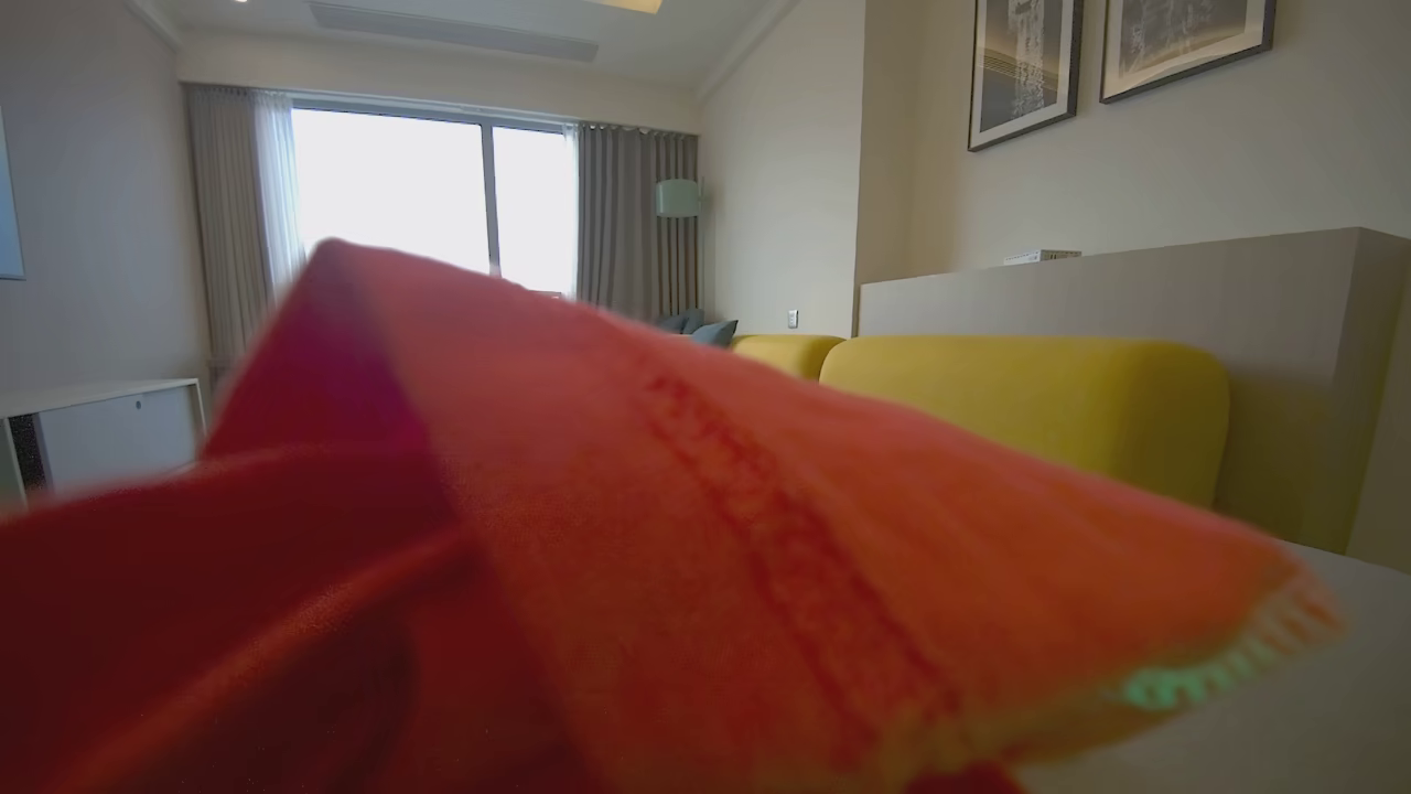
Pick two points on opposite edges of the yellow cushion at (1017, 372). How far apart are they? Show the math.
Physical size: about 76.4 cm
Endpoints: (902, 337), (1225, 436)
Size in pixels = sqrt((1225 - 902)^2 + (436 - 337)^2) = 338 px
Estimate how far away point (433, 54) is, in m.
3.21
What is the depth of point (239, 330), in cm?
294.8
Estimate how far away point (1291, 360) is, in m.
0.88
